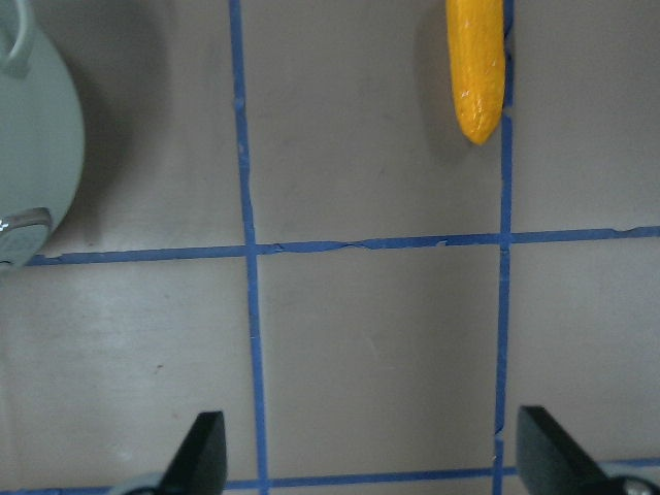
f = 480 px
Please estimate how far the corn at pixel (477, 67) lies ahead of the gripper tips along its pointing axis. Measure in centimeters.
About 24 cm.
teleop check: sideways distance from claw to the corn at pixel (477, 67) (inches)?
Roughly 4 in right.
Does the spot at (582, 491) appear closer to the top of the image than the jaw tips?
No.
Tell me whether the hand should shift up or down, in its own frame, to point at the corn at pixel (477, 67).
It's up in the gripper's frame.
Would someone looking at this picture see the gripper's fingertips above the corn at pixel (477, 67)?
No.
